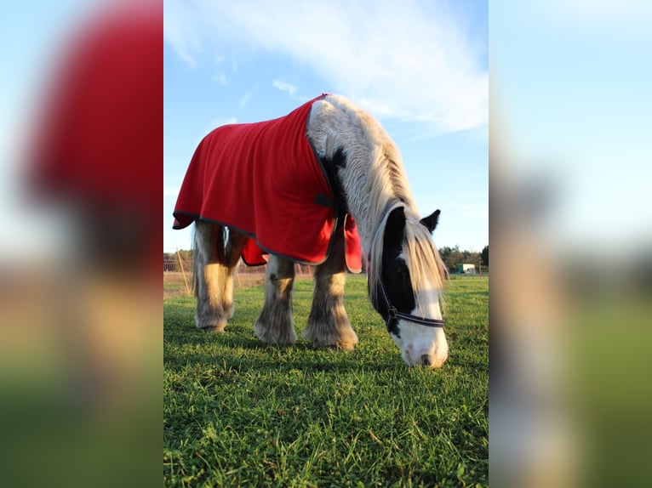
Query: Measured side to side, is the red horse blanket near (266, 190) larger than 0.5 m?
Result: Yes.
